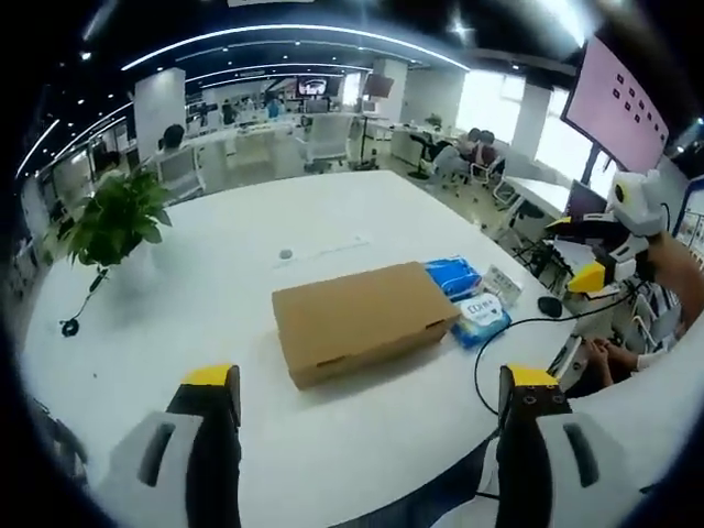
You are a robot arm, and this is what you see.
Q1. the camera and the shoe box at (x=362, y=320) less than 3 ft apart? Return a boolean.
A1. true

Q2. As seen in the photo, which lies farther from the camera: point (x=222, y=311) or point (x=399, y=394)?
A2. point (x=222, y=311)

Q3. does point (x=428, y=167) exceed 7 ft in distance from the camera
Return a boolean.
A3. true

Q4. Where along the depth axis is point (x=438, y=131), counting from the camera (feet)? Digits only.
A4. 11.7

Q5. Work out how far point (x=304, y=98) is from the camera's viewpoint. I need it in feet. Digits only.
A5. 8.4

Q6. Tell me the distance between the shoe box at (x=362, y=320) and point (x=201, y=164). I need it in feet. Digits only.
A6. 10.2

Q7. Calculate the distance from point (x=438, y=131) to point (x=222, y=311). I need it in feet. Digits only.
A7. 14.3

